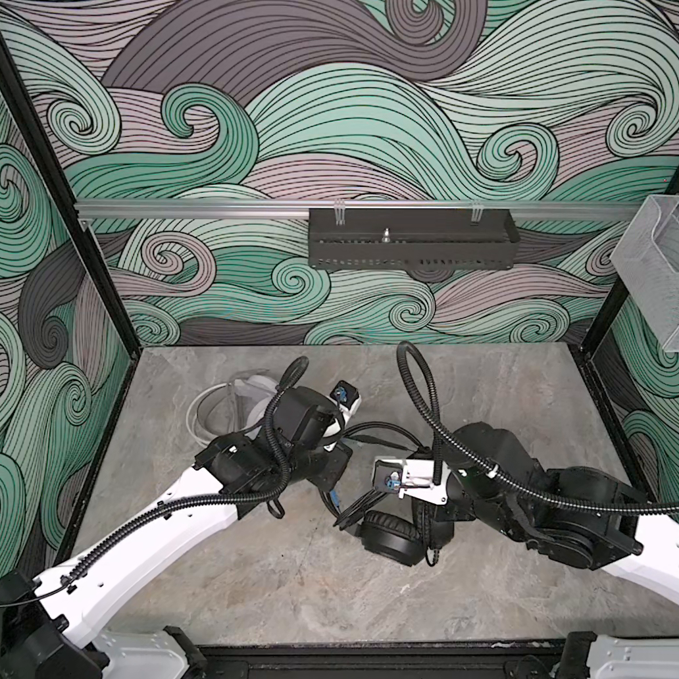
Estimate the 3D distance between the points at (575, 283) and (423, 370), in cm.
78.0
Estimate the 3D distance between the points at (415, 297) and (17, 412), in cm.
87.7
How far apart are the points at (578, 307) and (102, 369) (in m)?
1.178
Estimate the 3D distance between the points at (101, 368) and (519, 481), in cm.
101.6
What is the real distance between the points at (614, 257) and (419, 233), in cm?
43.1
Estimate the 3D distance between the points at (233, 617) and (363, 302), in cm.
75.2
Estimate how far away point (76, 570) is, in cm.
42.2
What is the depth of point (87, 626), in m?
0.409
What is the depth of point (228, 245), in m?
1.070
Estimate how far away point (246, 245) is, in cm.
107.8
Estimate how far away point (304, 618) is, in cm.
82.1
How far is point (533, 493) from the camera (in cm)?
42.1
